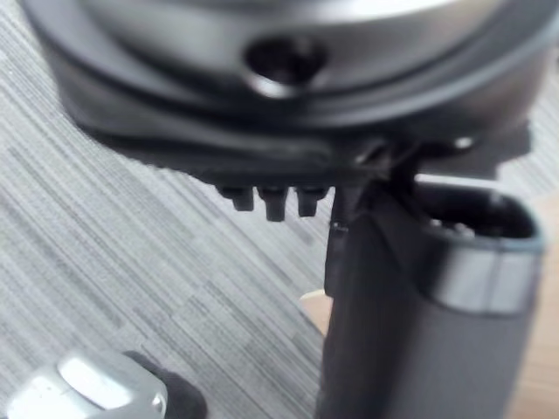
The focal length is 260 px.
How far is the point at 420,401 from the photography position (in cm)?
4.2

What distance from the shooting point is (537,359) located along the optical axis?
0.228 meters

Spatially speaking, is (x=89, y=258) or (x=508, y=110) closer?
(x=508, y=110)

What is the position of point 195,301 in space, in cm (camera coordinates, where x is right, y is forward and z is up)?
(-20.5, 55.7, -16.0)

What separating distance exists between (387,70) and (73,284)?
638 mm

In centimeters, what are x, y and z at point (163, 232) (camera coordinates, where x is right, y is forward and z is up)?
(-28.2, 57.7, -1.4)

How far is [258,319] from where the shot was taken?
59.0cm

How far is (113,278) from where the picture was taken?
1.707 feet

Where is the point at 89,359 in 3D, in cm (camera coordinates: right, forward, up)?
(-14.8, 19.1, -9.7)

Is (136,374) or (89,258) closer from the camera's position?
(136,374)

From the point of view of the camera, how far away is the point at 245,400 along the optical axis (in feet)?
1.754

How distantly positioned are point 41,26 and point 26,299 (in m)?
0.618

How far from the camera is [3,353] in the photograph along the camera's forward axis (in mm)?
430

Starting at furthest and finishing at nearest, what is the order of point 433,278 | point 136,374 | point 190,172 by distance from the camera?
point 136,374 → point 190,172 → point 433,278

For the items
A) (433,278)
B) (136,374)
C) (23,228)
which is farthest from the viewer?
(23,228)

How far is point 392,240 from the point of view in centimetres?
4.5

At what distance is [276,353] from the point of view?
1.904ft

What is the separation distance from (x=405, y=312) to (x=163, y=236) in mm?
611

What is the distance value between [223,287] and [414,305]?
0.584m

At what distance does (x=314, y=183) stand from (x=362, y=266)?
2.4 centimetres

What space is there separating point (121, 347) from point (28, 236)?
27.8 cm

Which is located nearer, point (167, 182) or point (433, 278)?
point (433, 278)

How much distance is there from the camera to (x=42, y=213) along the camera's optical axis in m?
0.512
